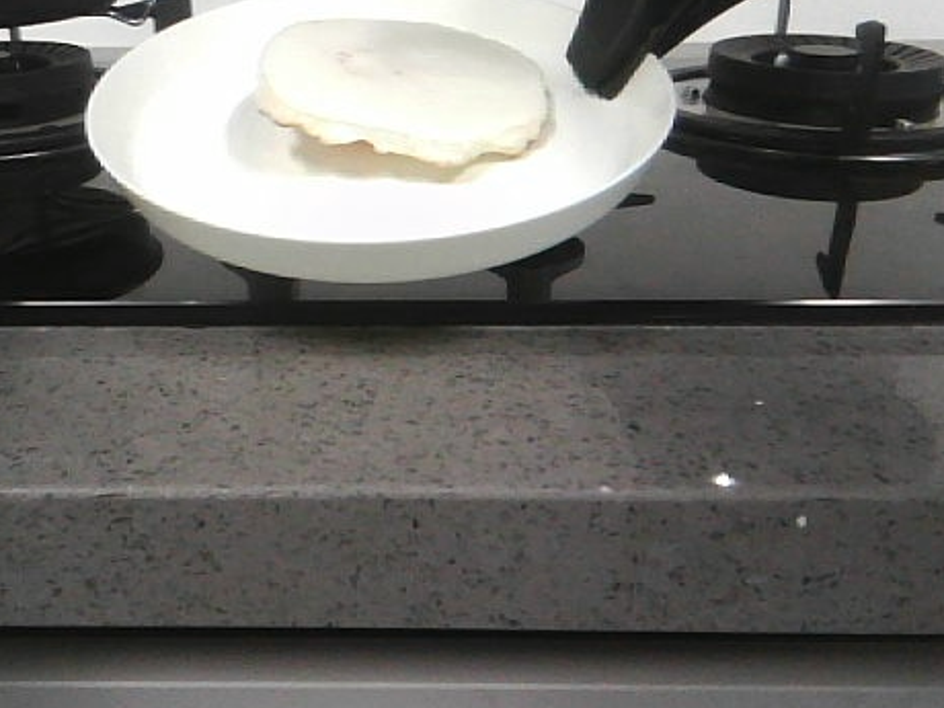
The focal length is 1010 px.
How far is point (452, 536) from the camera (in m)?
0.235
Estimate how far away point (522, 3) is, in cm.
37.9
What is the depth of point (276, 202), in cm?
30.1
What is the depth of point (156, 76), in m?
0.359
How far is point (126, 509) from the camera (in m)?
0.234
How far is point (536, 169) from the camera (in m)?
0.310
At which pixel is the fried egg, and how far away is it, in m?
(444, 81), 0.536 m
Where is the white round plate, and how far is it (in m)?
(380, 132), 0.297 m
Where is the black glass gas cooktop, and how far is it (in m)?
(828, 173), 0.443 m
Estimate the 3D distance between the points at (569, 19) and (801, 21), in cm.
49.2
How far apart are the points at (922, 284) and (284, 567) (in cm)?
78.7
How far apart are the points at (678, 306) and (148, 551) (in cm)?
17.3
